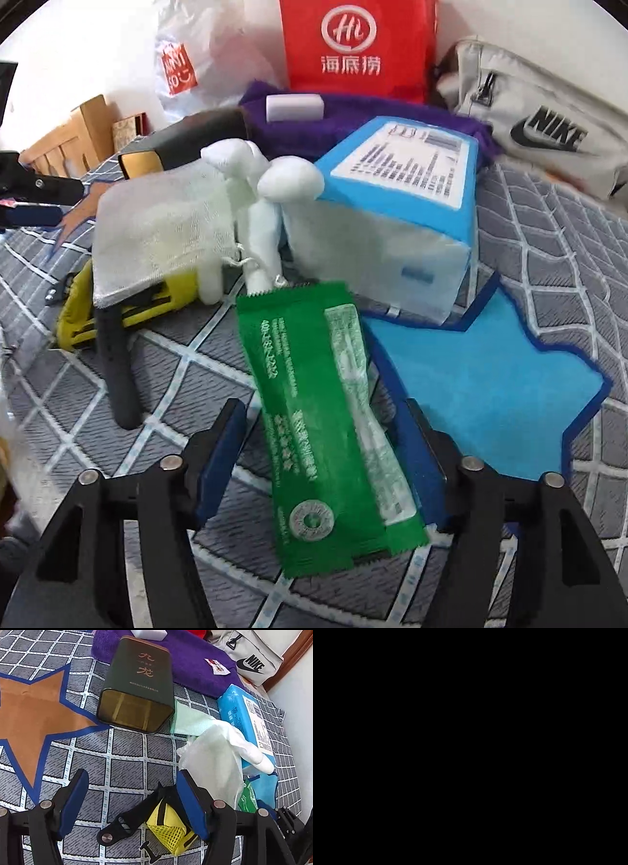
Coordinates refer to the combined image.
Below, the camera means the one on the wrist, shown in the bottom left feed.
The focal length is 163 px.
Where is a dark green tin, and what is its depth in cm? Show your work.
Location: (140, 690)
Edges: (105, 675), (174, 696)
Size in the image = sqrt((174 - 105)^2 + (696 - 675)^2) = 72 px
Real size: about 7.7 cm
Distance = focal length * real size / size in the image = 163 * 7.7 / 72 = 17.4 cm
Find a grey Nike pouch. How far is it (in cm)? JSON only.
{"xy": [248, 660], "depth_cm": 39.1}
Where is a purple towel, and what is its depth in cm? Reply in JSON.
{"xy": [191, 660], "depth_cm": 34.5}
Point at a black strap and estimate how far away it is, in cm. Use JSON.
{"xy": [134, 816], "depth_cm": 15.2}
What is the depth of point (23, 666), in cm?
19.7
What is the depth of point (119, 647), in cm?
19.1
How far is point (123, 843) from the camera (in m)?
0.138
